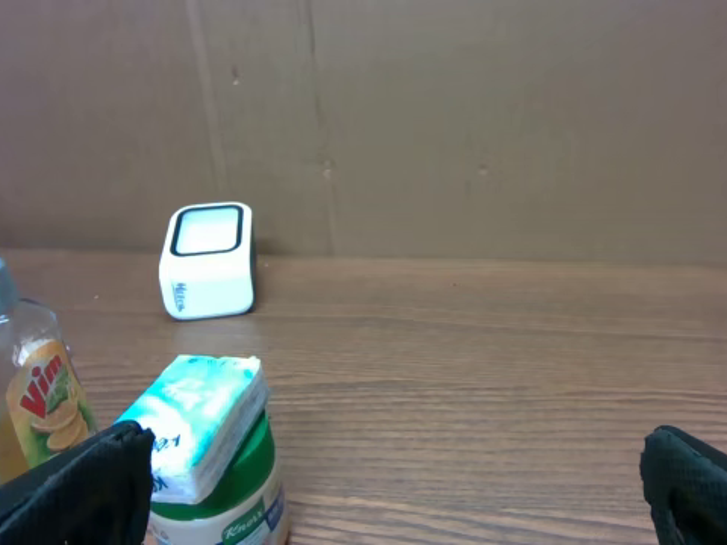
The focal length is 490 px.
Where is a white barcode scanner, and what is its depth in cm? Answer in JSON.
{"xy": [208, 261], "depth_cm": 49.6}
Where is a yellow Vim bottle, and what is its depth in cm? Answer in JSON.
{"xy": [5, 385], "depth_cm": 25.0}
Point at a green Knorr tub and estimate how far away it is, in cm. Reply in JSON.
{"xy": [217, 492], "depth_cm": 22.0}
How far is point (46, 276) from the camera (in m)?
0.619
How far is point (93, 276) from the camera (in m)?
0.615
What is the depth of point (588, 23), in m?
0.501
